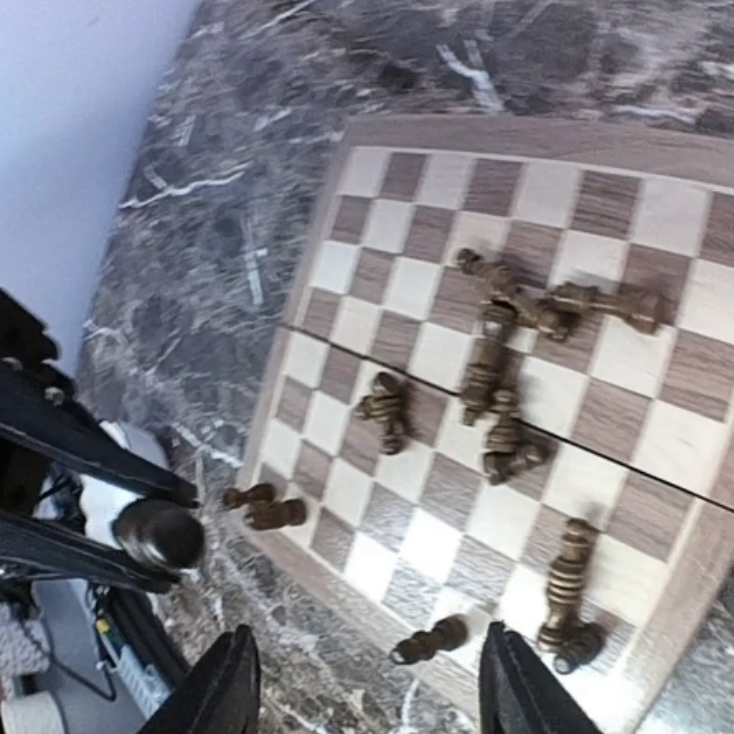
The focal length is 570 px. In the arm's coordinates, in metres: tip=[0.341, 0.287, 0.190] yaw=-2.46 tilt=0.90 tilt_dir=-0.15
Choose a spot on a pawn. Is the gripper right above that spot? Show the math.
Pawn: pixel (446, 635)
Spot straight below the gripper: (613, 547)
Error right in the picture ≈ -0.076 m
Error up in the picture ≈ -0.044 m
Picture right, in the arm's axes = (cos(yaw), sin(yaw)) = (cos(-2.46), sin(-2.46)) = (-0.777, -0.630)
Picture up, in the arm's axes = (-sin(yaw), cos(yaw)) = (0.630, -0.777)
Move = error right · picture right + error up · picture up = -0.076 · (-0.777, -0.630) + (-0.044) · (0.630, -0.777) = (0.031, 0.082) m
New position = tip + move = (0.341, 0.287) + (0.031, 0.082) = (0.372, 0.369) m
Distance to move = √(0.031² + 0.082²) = 0.088 m
Lined up (within 0.02 m)? 0.088 ≥ 0.02, so no
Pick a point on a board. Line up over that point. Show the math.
Board: pixel (658, 428)
Spot straight below the gripper: (613, 547)
Error right in the picture ≈ 0.021 m
Error up in the picture ≈ 0.048 m
Picture right, in the arm's axes = (cos(yaw), sin(yaw)) = (cos(-2.46), sin(-2.46)) = (-0.777, -0.630)
Picture up, in the arm's axes = (-sin(yaw), cos(yaw)) = (0.630, -0.777)
Move = error right · picture right + error up · picture up = 0.021 · (-0.777, -0.630) + 0.048 · (0.630, -0.777) = (0.014, -0.051) m
New position = tip + move = (0.341, 0.287) + (0.014, -0.051) = (0.355, 0.236) m
Distance to move = √(0.014² + (-0.051)²) = 0.053 m
Lined up before moving (within 0.02 m)? 0.053 ≥ 0.02, so no
